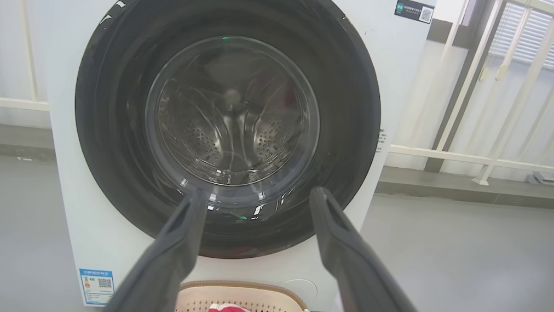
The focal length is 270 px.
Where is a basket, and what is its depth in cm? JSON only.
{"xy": [278, 308], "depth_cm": 59.3}
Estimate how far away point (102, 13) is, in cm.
38.2
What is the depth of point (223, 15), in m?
0.378
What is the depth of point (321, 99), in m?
0.447
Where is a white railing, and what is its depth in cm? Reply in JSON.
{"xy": [490, 160], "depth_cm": 161.1}
